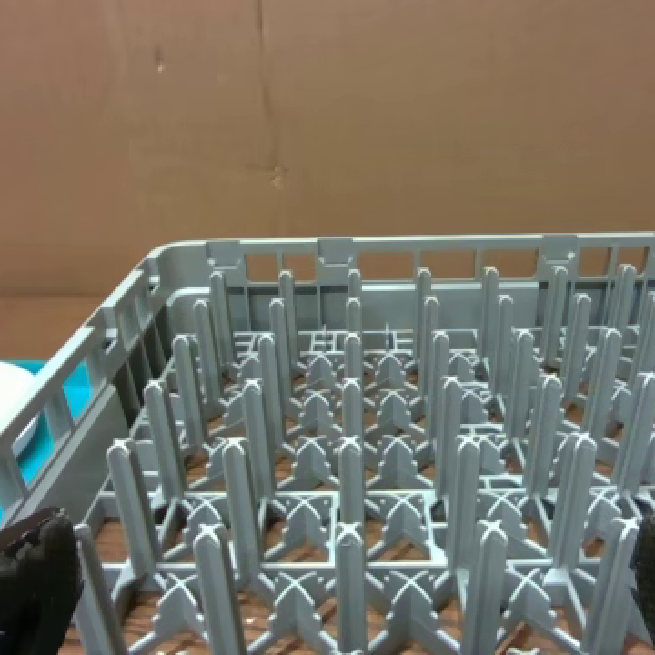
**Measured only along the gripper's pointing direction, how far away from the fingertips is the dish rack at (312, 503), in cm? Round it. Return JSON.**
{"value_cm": 19}

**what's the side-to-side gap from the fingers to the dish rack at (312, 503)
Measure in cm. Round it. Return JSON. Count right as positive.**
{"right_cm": -3}

